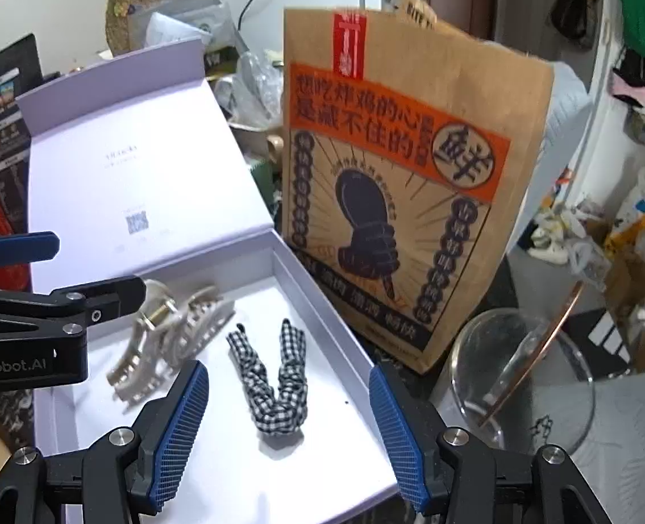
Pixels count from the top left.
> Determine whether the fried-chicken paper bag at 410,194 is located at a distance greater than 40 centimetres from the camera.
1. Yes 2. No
2
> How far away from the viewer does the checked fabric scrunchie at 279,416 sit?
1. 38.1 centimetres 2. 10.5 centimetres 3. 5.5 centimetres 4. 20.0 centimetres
4
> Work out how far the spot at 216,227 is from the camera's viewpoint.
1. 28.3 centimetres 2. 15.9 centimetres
1
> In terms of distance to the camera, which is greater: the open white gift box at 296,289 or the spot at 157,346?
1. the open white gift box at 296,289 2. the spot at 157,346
1
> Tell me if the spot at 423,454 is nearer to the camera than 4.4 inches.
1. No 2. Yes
2
